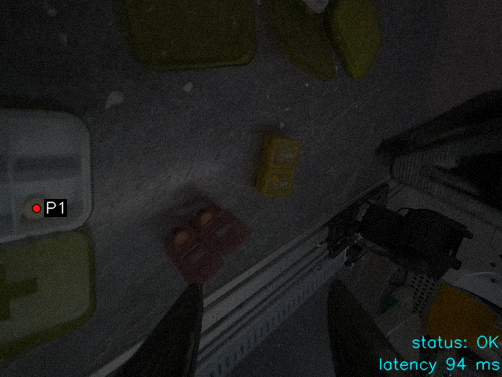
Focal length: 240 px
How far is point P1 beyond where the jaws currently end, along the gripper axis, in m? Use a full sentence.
Projected onto the approach axis, the distance from the fingertips to point P1 comes to 0.047 metres.
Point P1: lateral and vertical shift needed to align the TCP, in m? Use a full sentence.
For a straight-on approach to point P1, shift the end effector 0.128 metres to the left and 0.005 metres up.
